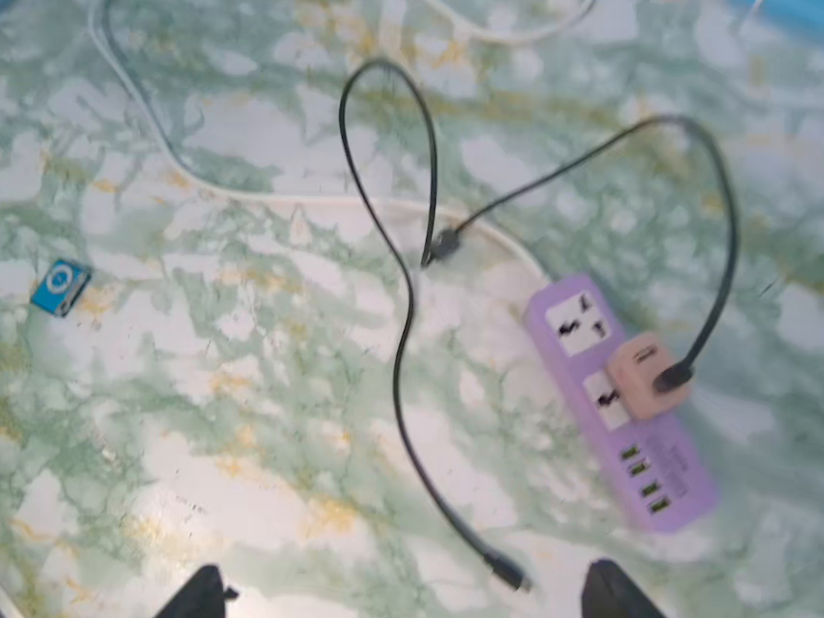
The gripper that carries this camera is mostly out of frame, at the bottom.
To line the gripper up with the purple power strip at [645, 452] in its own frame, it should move 156 millimeters to the right and 128 millimeters down.
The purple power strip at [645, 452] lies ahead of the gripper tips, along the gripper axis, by 182 millimeters.
